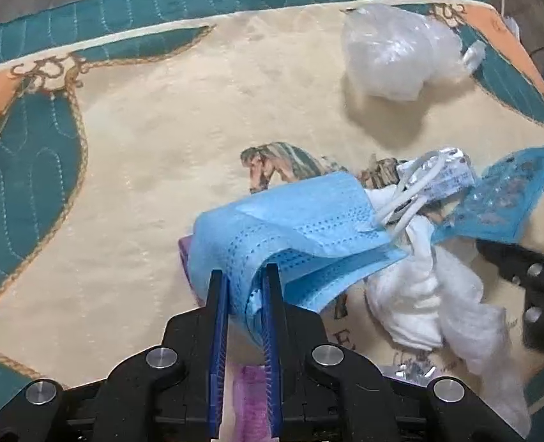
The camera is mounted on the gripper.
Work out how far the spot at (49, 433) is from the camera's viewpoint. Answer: 53 millimeters
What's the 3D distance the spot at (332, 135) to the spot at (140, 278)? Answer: 141 millimeters
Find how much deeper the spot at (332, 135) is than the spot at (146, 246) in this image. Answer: 41 millimeters
